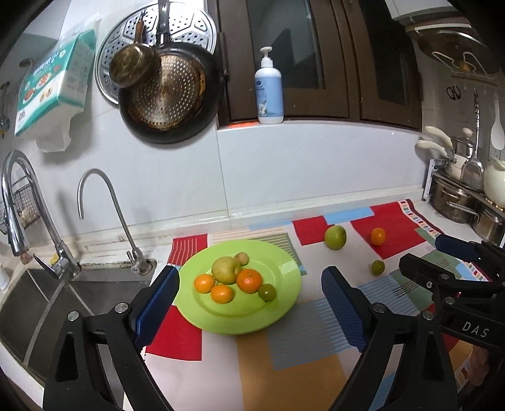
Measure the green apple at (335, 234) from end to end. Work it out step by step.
Actual size ≈ 5.3 cm
Opposite edges: (335, 224), (335, 250)
Apparent size = 250 - 224 = 26 px
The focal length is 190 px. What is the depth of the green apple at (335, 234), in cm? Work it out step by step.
Depth = focal length × actual size / apparent size = 190 × 5.3 / 26 = 38.7 cm
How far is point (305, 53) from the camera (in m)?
0.372
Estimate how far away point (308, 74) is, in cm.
40.2
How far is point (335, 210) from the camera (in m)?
0.486
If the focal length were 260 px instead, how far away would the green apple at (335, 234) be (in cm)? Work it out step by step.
Depth = focal length × actual size / apparent size = 260 × 5.3 / 26 = 53.0 cm
